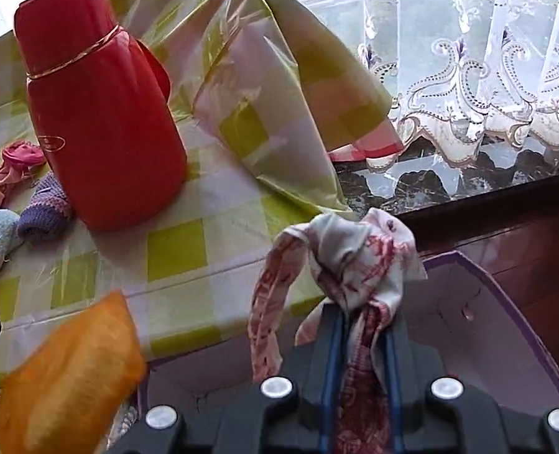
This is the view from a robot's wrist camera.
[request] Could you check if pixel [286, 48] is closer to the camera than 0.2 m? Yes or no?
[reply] no
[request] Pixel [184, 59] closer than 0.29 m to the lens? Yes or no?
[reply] no
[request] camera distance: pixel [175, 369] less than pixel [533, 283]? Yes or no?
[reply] yes
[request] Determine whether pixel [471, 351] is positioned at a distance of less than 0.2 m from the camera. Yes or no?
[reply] no
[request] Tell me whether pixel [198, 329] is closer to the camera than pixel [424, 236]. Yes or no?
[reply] yes
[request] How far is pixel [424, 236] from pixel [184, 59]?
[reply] 0.870 m
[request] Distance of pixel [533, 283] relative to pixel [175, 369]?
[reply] 0.982 m
